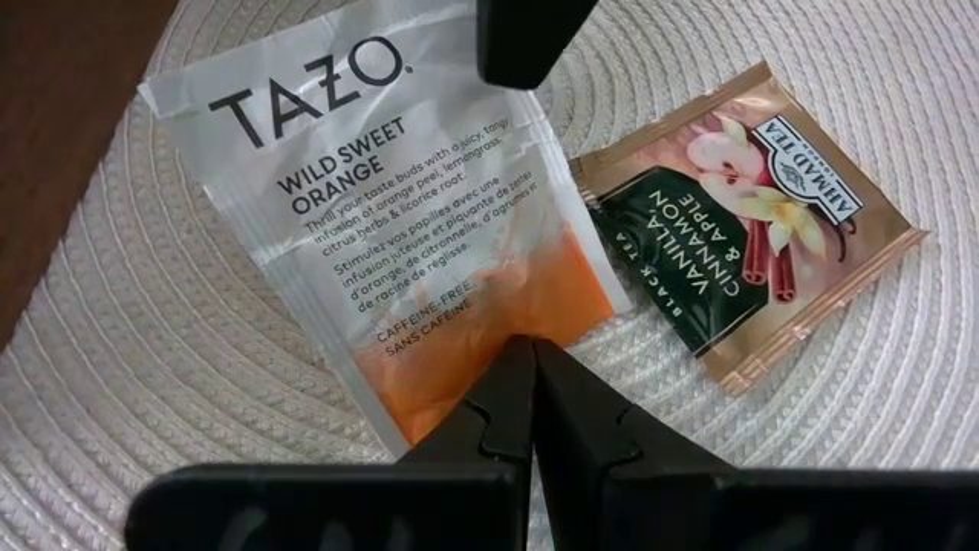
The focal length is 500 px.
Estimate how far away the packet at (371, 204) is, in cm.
9.1
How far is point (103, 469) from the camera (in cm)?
8.8
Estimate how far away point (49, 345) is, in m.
0.092
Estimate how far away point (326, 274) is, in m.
0.082
